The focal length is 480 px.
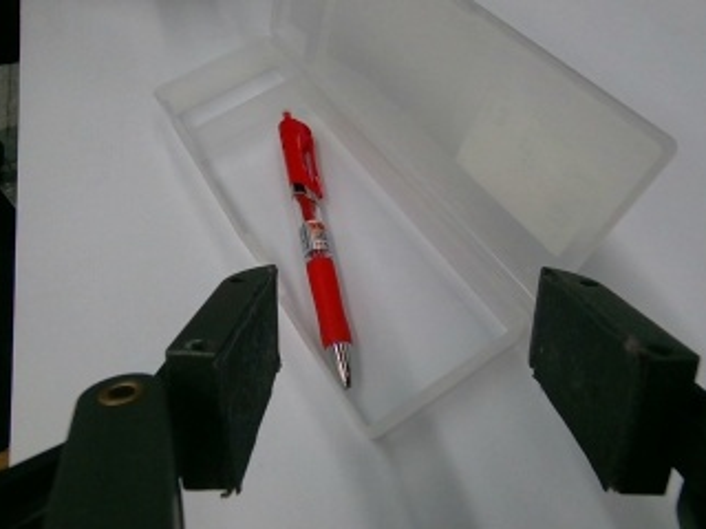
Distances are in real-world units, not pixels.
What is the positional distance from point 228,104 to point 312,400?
0.583 feet

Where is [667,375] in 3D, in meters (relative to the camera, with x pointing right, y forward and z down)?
(0.044, 0.067, 0.016)

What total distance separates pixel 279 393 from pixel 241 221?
3.39 inches

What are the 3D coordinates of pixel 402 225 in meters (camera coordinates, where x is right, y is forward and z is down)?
(0.022, 0.215, -0.017)

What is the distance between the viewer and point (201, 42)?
30.5 centimetres

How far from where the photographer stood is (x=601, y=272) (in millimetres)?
192

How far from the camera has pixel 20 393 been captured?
199 mm

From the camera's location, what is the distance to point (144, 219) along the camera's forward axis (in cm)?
23.7

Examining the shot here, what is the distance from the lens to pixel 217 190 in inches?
9.31

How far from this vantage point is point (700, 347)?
0.565 feet

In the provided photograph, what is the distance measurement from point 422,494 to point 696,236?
151 millimetres

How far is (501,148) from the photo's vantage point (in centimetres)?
16.2

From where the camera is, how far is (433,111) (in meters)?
0.182

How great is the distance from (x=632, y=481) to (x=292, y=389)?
0.431ft

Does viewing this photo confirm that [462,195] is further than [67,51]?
No

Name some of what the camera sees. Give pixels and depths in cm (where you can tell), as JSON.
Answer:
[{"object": "red click pen", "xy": [318, 250], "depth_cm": 20.3}, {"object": "clear plastic rectangular pencil case", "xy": [223, 133]}]

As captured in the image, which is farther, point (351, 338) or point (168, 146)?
point (168, 146)

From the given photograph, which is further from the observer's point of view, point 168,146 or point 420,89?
point 168,146
